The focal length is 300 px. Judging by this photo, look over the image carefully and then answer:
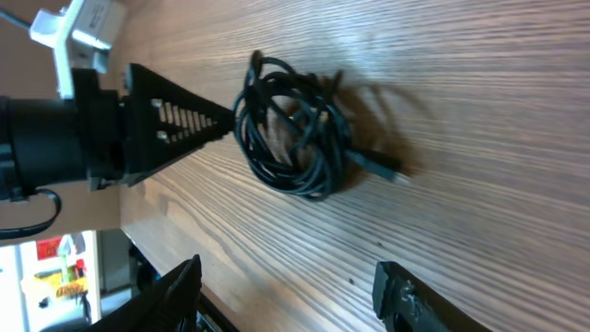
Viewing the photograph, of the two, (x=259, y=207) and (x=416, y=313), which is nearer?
(x=416, y=313)

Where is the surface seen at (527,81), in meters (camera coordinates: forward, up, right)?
(0.161, 0.046, 0.129)

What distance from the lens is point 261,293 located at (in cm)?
35.8

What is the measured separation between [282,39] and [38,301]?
235.9 centimetres

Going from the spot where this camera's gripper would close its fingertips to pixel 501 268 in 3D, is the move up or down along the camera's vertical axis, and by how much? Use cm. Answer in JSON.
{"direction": "down", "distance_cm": 2.7}

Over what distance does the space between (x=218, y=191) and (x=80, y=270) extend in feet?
6.418

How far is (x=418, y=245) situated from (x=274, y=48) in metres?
0.227

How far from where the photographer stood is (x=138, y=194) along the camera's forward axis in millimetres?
666

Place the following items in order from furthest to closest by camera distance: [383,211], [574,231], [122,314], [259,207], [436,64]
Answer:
[259,207] → [383,211] → [436,64] → [574,231] → [122,314]

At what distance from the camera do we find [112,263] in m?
1.947

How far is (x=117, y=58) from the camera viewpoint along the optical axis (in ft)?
2.293

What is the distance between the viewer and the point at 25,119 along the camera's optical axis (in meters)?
0.170

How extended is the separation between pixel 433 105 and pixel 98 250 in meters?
2.127

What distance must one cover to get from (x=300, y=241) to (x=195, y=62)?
0.296 metres

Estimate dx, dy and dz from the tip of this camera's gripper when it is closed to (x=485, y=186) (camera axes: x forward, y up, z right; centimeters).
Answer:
(8.5, 2.2, 11.8)

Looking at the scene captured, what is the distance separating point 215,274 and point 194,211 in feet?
0.335

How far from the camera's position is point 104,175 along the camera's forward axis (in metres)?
0.179

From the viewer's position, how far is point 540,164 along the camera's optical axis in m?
0.160

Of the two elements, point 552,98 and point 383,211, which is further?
point 383,211

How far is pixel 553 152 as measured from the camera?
0.156 metres

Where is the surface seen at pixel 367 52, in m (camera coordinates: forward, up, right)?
(0.230, 0.087, 0.058)

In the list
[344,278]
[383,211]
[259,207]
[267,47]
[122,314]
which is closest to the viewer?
[122,314]

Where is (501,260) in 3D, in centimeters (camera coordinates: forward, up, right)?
(17.7, -5.7, 12.5)

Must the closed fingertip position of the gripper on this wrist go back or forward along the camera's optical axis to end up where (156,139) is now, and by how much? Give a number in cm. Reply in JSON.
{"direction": "forward", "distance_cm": 8.7}

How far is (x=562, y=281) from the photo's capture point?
0.518ft

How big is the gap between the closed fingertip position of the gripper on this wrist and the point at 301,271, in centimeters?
22.1

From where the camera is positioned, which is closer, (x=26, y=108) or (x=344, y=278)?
(x=26, y=108)
